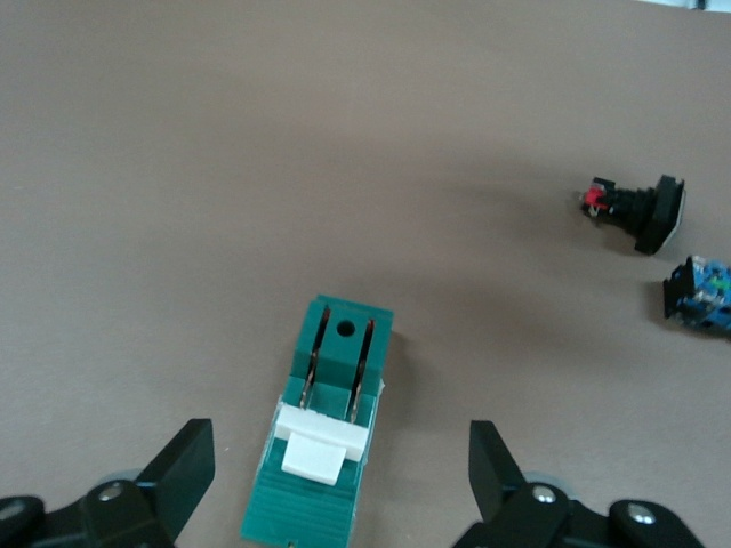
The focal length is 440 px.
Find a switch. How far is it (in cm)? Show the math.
Location: (326, 457)
Opposite edges: (275, 414), (370, 439)
Size in the image = √((370 − 275)² + (439 − 414)²) = 98 px
True size ≈ 4.0 cm
Distance = focal length × true size / size in the image = 440 × 4.0 / 98 = 18.0 cm
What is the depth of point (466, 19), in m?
0.480
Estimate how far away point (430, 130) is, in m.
0.368
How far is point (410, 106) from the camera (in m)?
0.384
